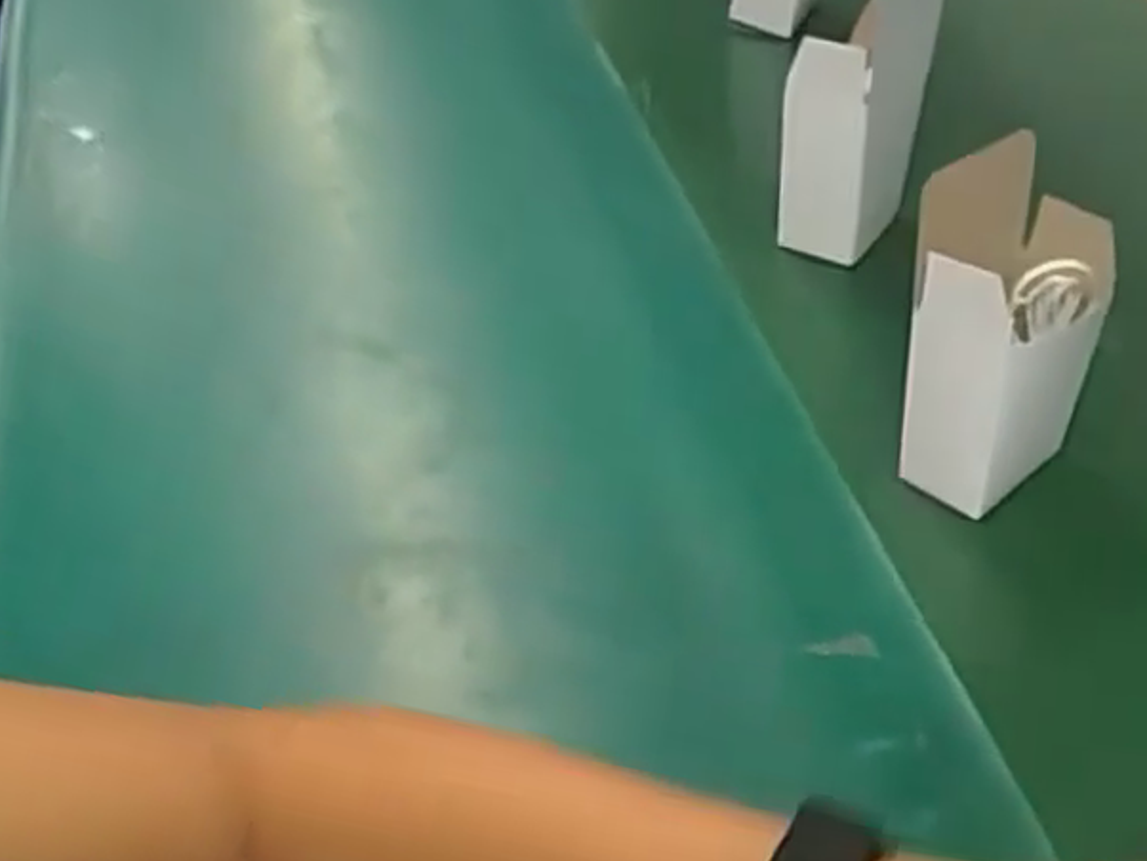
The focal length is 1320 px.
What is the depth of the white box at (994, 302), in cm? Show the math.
Edges: (1011, 132), (980, 520)
True span ≈ 15.6 cm
Span in pixels = sqrt((1011 - 980)^2 + (520 - 132)^2) = 389 px
Depth = focal length * true span / span in pixels = 1320 * 15.6 / 389 = 52.9 cm
